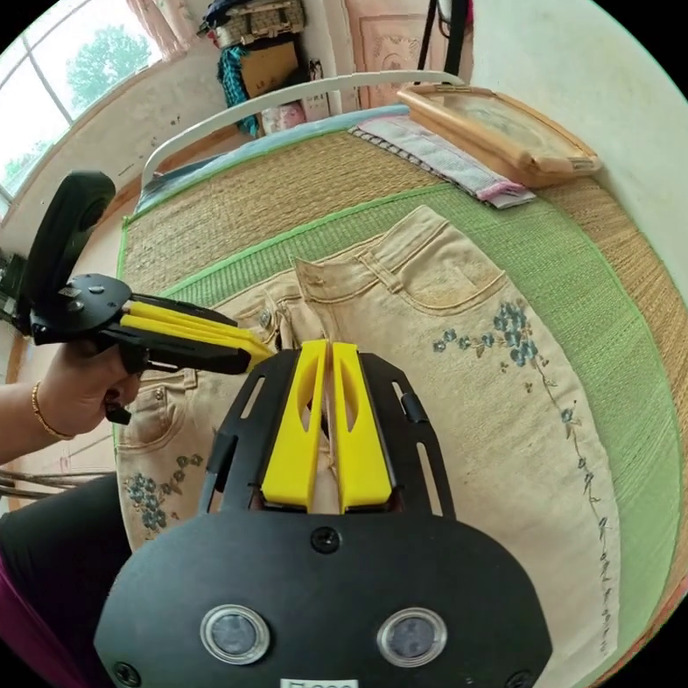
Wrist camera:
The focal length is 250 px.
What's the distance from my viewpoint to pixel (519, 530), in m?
0.137 meters
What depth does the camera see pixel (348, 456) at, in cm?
6.9 centimeters
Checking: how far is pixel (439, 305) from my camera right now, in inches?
8.6 inches
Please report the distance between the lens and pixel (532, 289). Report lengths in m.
0.222 meters
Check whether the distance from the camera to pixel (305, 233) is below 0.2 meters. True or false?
False
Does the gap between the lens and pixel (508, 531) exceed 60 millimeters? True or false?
True
